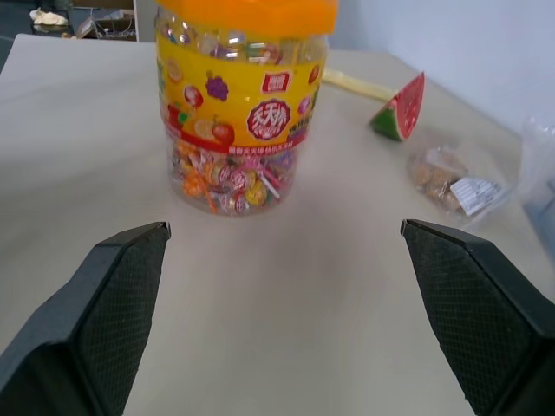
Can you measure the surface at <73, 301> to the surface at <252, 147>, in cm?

21.2 cm

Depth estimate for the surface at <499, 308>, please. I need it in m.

0.062 m

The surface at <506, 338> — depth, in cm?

6.0 cm

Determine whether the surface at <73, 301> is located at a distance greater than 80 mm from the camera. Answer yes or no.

No

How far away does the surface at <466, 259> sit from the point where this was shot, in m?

0.071 m

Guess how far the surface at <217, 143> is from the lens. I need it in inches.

10.1 in

